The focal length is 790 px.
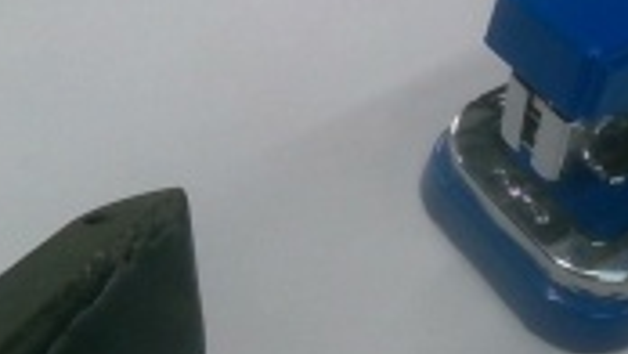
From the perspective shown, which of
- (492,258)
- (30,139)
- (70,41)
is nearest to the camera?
(492,258)

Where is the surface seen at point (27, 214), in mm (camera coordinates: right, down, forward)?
(-54, 7, 168)

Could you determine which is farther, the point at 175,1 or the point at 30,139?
the point at 175,1

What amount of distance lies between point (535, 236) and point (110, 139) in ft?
0.31

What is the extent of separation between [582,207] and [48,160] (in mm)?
111

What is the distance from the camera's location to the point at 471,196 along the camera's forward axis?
0.484ft

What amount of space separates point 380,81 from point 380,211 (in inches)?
1.55

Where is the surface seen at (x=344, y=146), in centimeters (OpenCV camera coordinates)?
(0.7, -0.7, 17.4)

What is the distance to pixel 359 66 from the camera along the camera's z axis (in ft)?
0.63

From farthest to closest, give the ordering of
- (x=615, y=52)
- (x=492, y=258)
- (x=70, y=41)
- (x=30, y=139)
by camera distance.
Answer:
(x=70, y=41) > (x=30, y=139) > (x=492, y=258) > (x=615, y=52)

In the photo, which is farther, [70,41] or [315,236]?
[70,41]

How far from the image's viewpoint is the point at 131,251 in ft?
0.27

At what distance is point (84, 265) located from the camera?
0.258 ft

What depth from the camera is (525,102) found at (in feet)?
0.41

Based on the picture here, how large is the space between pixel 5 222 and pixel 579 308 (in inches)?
4.39

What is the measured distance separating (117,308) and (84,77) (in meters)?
0.12

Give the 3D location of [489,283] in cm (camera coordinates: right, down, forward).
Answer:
(3.3, 2.0, 14.6)

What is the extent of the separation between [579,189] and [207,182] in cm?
7.7

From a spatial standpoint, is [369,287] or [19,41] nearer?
[369,287]

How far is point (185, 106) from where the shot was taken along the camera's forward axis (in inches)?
7.31

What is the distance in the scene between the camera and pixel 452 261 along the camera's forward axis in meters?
0.15

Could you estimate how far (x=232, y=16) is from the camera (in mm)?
207

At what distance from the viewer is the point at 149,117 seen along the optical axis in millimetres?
184
